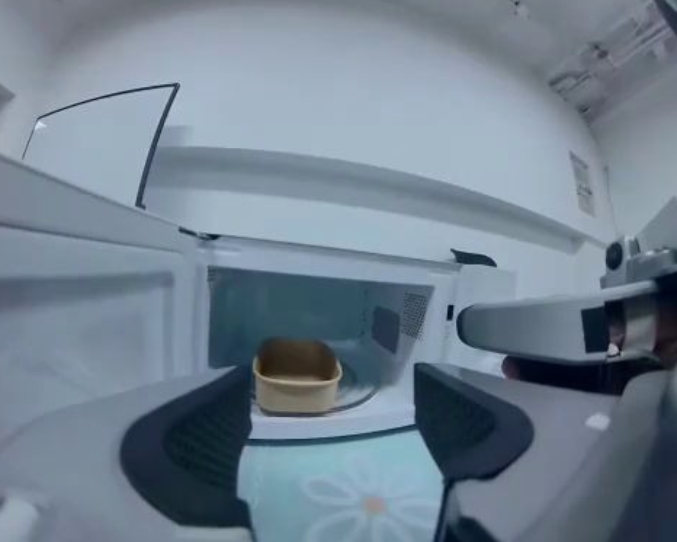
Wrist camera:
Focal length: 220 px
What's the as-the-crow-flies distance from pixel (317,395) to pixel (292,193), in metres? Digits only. 0.983
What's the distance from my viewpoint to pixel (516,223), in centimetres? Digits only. 129.0
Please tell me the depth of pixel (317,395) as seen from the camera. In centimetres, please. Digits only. 25.2
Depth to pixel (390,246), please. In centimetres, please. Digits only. 112.6
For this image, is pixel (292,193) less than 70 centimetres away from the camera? No
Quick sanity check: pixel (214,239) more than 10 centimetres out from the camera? Yes
